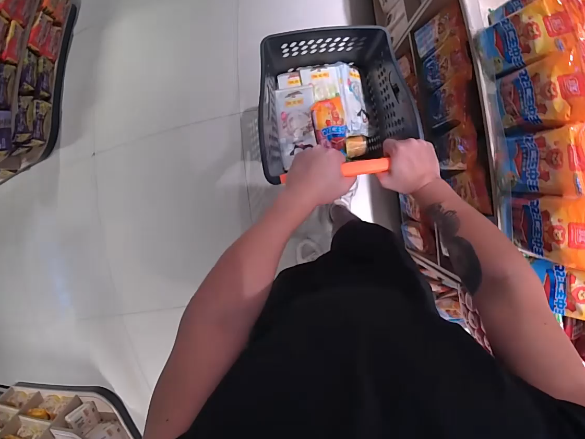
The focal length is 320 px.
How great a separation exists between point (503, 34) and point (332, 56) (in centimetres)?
67.6

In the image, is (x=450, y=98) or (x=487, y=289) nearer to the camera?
(x=487, y=289)

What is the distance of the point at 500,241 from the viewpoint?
0.33m

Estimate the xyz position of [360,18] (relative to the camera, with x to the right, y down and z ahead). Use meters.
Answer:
(0.252, -0.963, 1.282)

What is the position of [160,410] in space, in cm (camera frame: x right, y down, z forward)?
(-12.9, 16.0, 23.1)

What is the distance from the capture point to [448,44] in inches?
27.31

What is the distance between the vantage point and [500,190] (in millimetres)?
537

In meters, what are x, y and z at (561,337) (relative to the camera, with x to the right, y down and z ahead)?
(0.255, 0.114, 0.213)

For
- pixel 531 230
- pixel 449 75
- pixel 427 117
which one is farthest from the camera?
pixel 427 117

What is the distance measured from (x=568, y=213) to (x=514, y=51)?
324mm

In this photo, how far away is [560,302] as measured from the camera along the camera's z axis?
446 millimetres

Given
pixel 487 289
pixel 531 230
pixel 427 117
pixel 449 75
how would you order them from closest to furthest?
pixel 487 289
pixel 531 230
pixel 449 75
pixel 427 117

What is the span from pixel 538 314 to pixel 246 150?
1287 mm

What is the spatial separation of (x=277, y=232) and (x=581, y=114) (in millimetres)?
512

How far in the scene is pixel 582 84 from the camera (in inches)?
12.43

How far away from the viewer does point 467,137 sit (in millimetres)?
682

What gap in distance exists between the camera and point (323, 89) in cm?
107.4

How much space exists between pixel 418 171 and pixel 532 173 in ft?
0.72

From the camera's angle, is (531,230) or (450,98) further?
(450,98)

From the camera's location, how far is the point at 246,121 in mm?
1377

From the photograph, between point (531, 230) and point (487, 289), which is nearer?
point (487, 289)

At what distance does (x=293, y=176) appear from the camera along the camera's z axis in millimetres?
498

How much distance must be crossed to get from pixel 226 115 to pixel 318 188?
3.278ft
